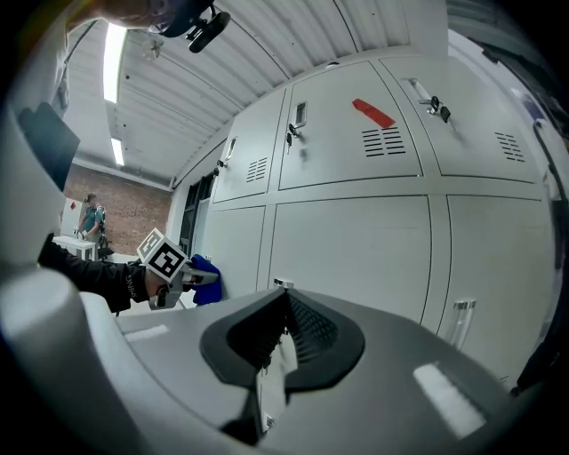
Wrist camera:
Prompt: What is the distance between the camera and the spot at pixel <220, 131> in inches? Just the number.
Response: 69.9

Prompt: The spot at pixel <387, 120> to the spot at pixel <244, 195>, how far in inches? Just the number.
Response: 14.0

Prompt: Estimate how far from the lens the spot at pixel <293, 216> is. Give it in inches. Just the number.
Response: 9.6

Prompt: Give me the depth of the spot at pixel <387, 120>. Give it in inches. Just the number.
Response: 6.8

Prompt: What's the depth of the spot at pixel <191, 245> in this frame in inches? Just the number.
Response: 97.5

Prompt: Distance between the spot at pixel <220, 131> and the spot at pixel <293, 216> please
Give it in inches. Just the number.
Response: 94.4

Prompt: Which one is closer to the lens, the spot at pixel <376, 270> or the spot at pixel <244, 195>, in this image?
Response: spot at pixel <376, 270>

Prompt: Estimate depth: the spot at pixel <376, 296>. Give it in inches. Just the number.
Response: 5.9

